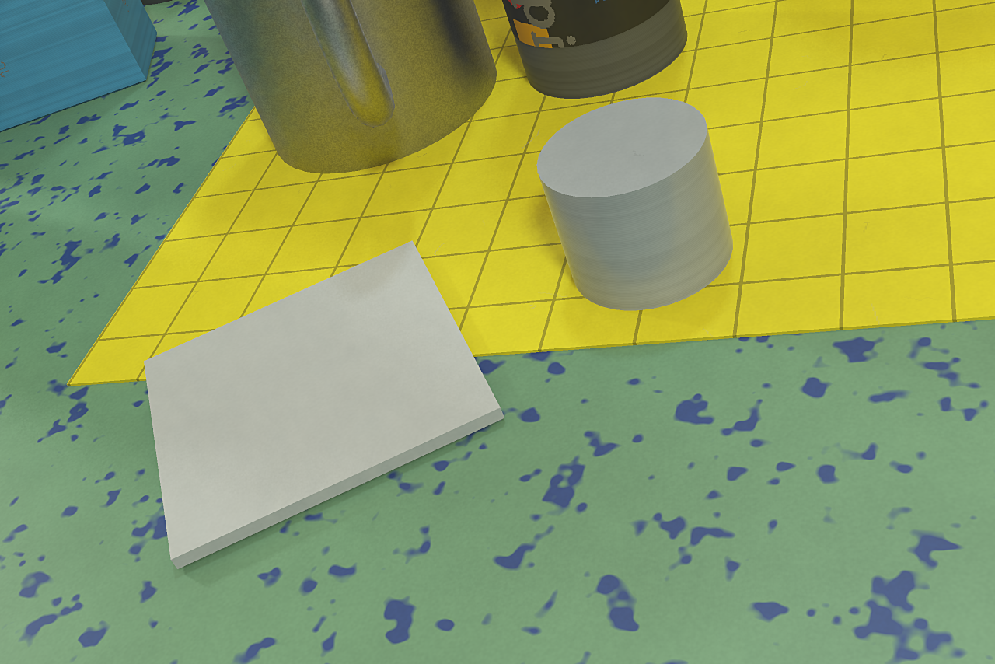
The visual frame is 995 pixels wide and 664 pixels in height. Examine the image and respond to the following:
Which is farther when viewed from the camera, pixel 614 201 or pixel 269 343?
pixel 269 343

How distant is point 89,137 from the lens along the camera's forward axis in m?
0.40

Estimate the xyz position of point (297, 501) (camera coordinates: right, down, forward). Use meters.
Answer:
(-0.037, 0.031, 0.229)

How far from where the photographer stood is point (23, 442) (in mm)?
276

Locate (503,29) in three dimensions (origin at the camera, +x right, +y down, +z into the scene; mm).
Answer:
(2, -89, 362)

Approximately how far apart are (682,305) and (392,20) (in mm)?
111

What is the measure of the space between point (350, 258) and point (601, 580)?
12.2cm

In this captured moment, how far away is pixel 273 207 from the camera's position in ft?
1.06

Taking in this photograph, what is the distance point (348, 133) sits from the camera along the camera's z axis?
316mm

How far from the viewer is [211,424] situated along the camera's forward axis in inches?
10.02

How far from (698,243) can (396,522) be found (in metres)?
0.08

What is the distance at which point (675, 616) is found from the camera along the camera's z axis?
188mm

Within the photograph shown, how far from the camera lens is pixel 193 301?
0.30 meters

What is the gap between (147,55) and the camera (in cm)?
42.6

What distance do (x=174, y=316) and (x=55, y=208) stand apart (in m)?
0.09

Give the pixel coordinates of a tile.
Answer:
[308,401]

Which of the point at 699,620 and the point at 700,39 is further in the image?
the point at 700,39

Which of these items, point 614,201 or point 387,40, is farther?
point 387,40
